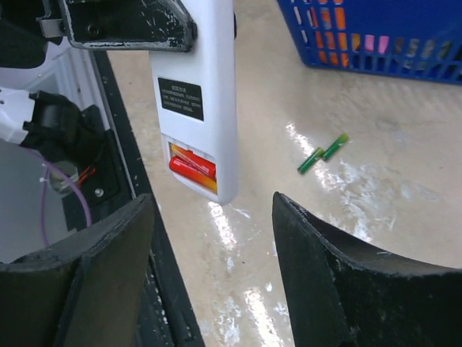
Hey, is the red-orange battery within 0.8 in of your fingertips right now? no
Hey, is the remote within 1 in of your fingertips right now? no
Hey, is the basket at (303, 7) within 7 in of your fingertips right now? no
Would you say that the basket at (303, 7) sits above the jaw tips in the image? yes
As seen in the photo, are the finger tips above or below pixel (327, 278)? above
